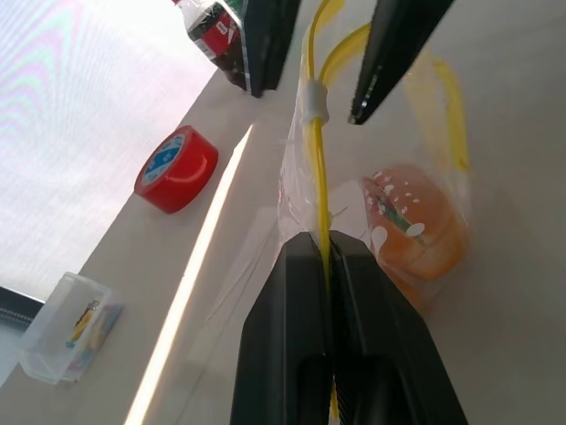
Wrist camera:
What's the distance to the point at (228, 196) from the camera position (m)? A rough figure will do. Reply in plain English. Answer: The point at (228, 196) has a depth from the camera of 0.39 m.
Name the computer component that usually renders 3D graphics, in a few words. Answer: The graphics card (GPU)
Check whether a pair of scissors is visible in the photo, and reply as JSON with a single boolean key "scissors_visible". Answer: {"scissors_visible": false}
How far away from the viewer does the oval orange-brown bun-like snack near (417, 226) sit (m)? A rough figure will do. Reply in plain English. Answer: As far as I can tell, the oval orange-brown bun-like snack near (417, 226) is 0.16 m from the camera.
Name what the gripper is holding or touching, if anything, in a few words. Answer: A yellow drawstring
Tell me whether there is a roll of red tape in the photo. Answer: Yes, there is.
